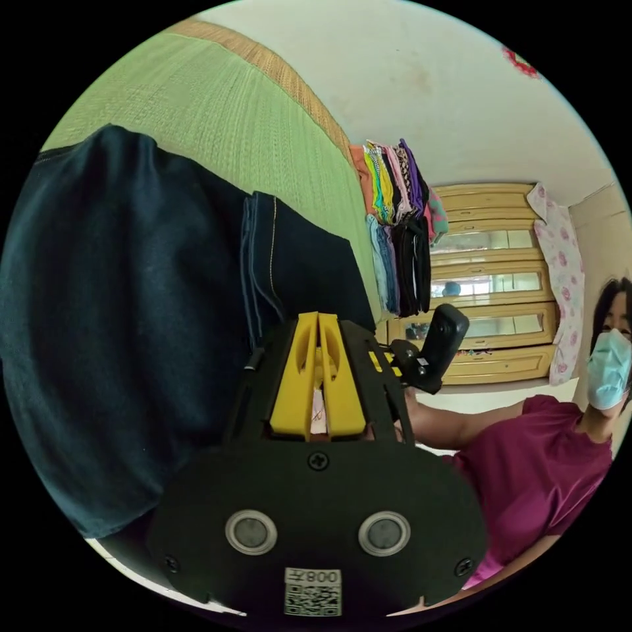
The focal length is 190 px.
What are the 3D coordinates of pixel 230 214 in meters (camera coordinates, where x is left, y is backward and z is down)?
(0.105, -0.186, -0.130)

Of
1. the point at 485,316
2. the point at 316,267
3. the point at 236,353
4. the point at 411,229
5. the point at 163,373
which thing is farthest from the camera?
the point at 485,316

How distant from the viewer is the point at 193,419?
126 millimetres

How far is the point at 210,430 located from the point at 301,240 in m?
0.295

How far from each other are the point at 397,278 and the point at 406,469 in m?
0.973

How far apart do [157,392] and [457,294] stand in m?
2.235

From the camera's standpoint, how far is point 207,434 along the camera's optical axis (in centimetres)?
13.3

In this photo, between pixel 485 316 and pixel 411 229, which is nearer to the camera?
pixel 411 229

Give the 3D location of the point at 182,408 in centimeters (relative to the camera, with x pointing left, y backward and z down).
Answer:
(11.2, -12.1, 7.1)

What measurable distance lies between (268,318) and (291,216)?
6.84 inches

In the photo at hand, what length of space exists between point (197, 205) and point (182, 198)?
18mm

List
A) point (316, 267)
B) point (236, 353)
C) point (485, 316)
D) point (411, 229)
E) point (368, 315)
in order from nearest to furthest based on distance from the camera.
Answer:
point (236, 353)
point (316, 267)
point (368, 315)
point (411, 229)
point (485, 316)

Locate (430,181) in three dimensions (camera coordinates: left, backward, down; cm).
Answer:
(-115.9, -138.2, -145.9)

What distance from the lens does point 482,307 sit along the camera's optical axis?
149.4cm

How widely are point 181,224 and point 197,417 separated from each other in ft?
0.566

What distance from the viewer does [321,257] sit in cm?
34.8

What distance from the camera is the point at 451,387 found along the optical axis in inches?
69.25

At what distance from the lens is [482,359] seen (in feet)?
4.944

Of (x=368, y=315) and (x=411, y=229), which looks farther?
(x=411, y=229)

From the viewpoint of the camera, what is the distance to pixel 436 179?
4.364 feet

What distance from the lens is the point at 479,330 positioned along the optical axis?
60.47 inches

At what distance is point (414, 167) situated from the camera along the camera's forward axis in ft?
2.435
